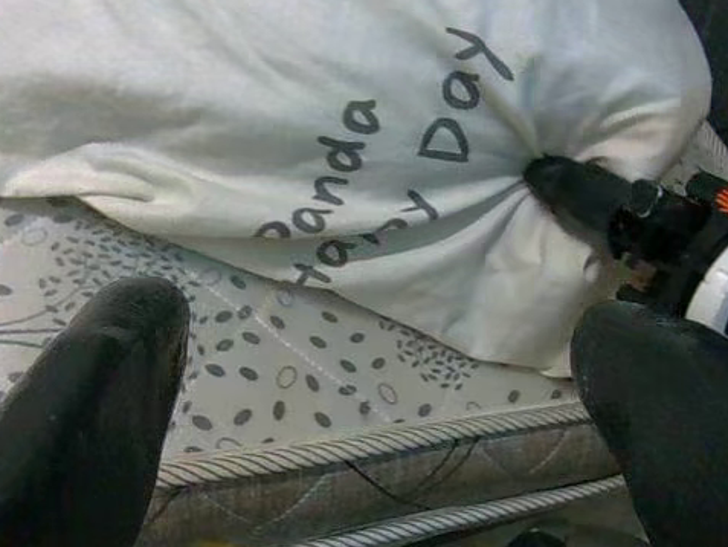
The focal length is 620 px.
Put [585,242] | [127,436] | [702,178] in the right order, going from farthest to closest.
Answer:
[585,242] > [702,178] > [127,436]

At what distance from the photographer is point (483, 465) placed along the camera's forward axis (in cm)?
30.9

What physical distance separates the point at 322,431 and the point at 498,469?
0.102m

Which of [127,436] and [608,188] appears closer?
[127,436]

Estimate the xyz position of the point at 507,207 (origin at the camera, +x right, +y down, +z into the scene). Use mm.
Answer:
(64, -30, 279)

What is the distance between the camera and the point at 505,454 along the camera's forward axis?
12.28 inches

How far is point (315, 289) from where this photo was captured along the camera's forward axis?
307mm

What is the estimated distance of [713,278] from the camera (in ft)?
0.674

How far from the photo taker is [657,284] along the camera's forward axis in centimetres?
24.1

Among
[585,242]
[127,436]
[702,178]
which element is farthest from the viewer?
[585,242]

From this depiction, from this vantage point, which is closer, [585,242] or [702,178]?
[702,178]

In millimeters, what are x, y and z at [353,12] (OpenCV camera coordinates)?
(-4, -101, 241)

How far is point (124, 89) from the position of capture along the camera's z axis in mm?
250

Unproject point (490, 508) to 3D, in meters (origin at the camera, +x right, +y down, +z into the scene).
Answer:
(0.070, 0.129, 0.342)

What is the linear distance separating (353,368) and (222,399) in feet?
0.209

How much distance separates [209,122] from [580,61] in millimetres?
154

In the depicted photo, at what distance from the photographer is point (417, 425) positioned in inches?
11.40

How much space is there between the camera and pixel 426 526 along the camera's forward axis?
0.325 metres

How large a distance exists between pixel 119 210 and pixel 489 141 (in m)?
0.158

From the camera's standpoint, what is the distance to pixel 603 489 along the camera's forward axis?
0.369m

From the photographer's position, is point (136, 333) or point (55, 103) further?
point (55, 103)

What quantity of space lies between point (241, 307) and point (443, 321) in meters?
0.096

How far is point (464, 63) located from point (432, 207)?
0.058 m
